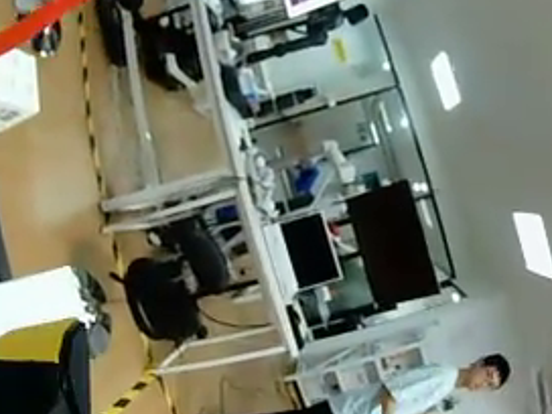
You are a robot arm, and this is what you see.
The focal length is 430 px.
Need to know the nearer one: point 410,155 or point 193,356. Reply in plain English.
Point 193,356 is closer to the camera.
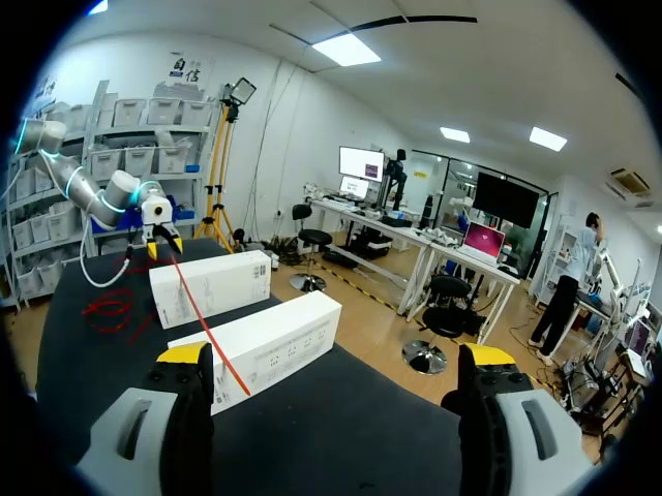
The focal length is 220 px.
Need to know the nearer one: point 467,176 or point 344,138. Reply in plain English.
Point 344,138 is closer to the camera.
